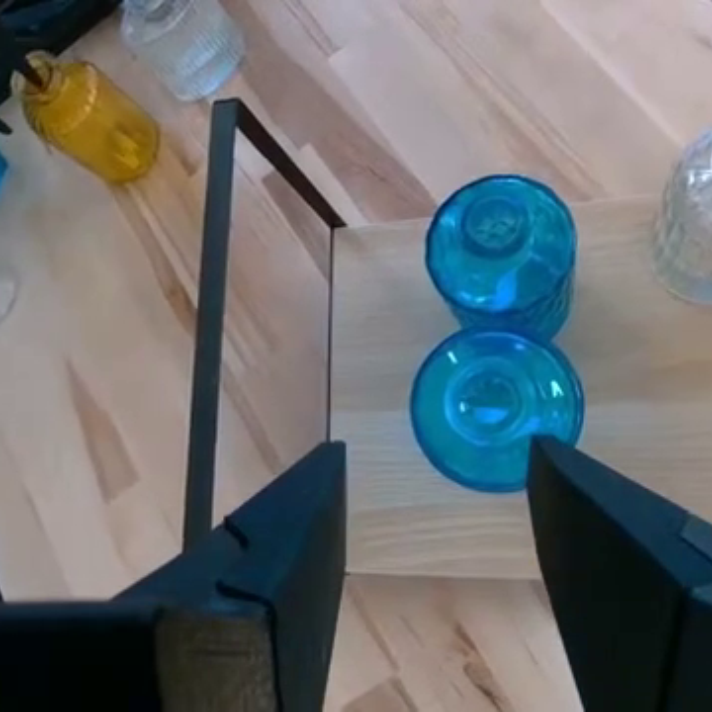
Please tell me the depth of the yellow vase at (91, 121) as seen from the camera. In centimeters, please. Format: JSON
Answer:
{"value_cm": 41.9}
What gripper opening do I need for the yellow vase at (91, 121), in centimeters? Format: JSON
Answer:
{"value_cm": 5.6}
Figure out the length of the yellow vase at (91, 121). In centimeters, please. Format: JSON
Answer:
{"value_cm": 8.8}
